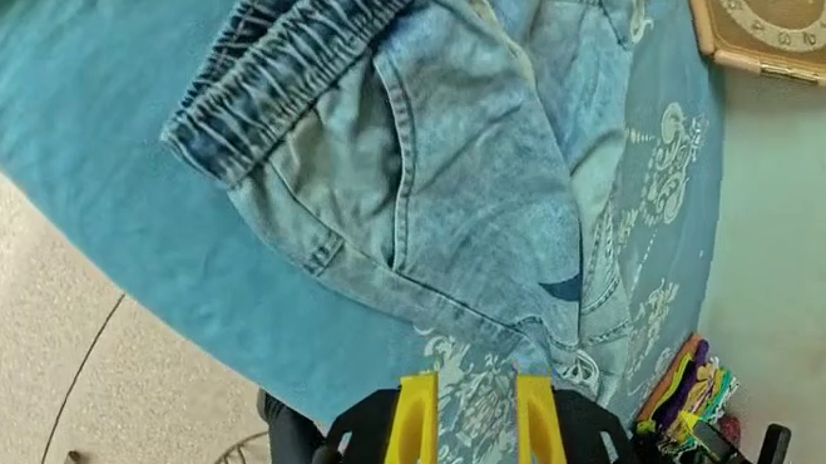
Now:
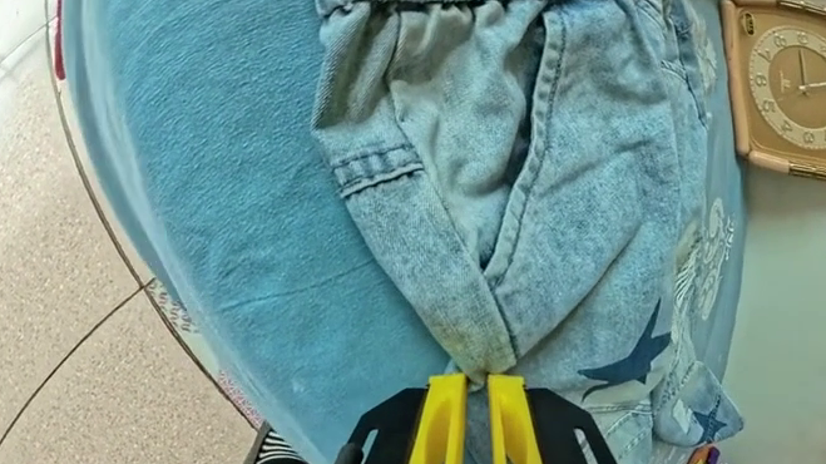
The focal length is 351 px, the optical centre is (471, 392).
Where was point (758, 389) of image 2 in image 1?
[745, 285]
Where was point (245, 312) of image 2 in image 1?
[216, 335]
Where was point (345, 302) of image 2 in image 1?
[275, 313]
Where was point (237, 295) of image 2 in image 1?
[209, 328]
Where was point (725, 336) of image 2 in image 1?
[703, 233]
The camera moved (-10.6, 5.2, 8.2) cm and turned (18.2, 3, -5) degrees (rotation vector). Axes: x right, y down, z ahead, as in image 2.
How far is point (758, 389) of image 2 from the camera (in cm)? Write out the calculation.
Match in image 1: (745, 285)
Lens distortion: too large to triangulate
Estimated depth ≈ 104.5 cm
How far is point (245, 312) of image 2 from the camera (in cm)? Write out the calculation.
Match in image 1: (216, 335)
Lens distortion: too large to triangulate
Estimated depth ≈ 15.6 cm
